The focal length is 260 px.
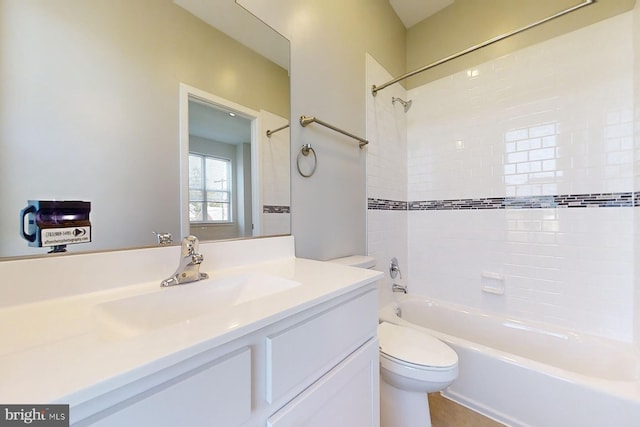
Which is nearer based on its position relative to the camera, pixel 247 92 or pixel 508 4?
pixel 247 92

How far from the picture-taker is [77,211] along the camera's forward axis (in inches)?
27.8

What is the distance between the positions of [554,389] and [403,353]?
2.48ft

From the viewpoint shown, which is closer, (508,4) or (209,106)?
(209,106)

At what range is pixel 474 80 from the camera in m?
2.02

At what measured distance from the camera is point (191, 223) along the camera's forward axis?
953 mm

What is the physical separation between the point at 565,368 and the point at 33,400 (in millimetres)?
2322

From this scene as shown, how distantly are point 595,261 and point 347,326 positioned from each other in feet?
5.87

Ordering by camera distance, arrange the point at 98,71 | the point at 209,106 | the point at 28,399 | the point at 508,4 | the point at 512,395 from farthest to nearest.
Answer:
1. the point at 508,4
2. the point at 512,395
3. the point at 209,106
4. the point at 98,71
5. the point at 28,399

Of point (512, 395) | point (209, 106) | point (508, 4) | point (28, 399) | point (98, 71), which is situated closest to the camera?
point (28, 399)

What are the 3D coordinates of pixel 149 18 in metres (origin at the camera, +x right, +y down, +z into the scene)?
(-0.57, -0.65, 0.86)

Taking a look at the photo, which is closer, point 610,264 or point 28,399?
point 28,399

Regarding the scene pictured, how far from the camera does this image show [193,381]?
434mm

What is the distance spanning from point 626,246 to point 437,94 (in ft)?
5.28

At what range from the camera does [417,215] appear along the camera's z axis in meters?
2.31

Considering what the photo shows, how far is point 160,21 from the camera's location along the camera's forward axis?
35.1 inches

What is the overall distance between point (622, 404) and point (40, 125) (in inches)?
89.8

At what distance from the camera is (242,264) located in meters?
1.08

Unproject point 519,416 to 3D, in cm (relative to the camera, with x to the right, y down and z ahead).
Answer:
(104, 106, 135)

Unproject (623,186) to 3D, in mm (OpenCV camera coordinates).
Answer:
(1782, -159, 1513)

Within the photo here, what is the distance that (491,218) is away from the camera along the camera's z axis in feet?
6.39

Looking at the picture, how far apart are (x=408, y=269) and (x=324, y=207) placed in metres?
1.25

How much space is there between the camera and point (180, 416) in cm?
42
